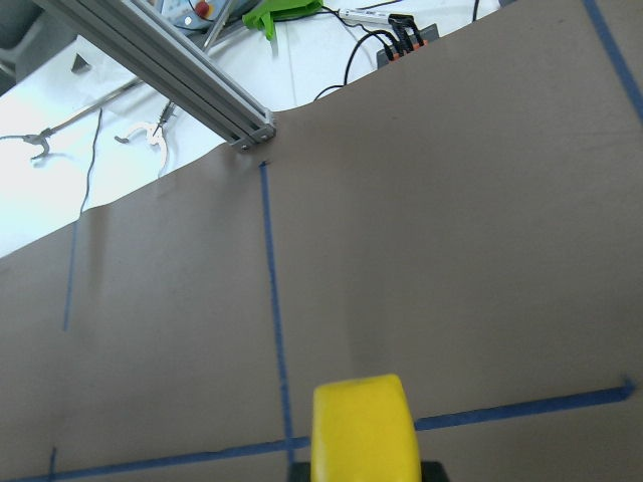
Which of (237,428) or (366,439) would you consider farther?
(237,428)

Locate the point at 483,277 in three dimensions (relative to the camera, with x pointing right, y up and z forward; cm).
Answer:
(14.9, -3.5, 43.1)

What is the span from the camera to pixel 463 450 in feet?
1.281

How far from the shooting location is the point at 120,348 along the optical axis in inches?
27.45

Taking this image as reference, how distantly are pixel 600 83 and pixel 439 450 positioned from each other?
0.365m

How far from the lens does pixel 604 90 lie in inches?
16.84

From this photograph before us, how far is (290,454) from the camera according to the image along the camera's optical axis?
18.86 inches

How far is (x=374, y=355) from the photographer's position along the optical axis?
465 millimetres

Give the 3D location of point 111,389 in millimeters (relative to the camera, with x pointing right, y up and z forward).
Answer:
(-309, -219, 678)

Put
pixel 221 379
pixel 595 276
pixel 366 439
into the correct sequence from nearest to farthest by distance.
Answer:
pixel 366 439, pixel 595 276, pixel 221 379

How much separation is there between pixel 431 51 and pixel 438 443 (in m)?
0.431

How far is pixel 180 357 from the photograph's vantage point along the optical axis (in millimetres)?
619

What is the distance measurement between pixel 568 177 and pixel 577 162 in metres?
0.016

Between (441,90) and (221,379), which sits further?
(221,379)

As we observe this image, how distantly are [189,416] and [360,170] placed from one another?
36.8 cm

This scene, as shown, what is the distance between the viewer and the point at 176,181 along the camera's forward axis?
0.758 metres

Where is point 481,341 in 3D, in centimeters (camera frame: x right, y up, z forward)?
(14.1, -9.1, 41.3)

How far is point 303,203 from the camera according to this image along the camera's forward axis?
0.587 m

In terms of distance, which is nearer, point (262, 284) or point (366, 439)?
point (366, 439)

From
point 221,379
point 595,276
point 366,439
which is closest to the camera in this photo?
point 366,439

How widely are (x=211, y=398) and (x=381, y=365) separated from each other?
23.1cm

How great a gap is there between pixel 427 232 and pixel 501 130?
12.8 centimetres

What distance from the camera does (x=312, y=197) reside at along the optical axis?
582 mm
